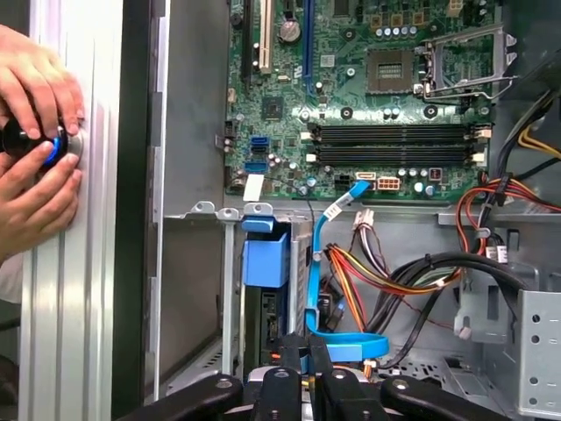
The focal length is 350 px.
The point at x=226, y=273 lies at roughly 20.7 centimeters from the camera.
Straight-line distance, the point at x=491, y=252 to the blue rail seen at x=265, y=260: 19.3 centimeters.
Taking depth into account, the point at x=198, y=128 and the point at x=466, y=254 are 23.7 centimeters apart.
The blue rail seen at x=265, y=260 sits 20.0 centimeters from the camera.
The distance from the camera to the point at x=24, y=171 is 36.6 centimeters.
Ranking the point at x=352, y=401 and the point at x=198, y=128 by depth, the farther comes out as the point at x=198, y=128.
The distance from the camera to the point at x=491, y=252 is 27.5 centimeters.
Between the point at x=466, y=254 and the point at x=75, y=192, the one that lies farther from the camera is the point at x=75, y=192.
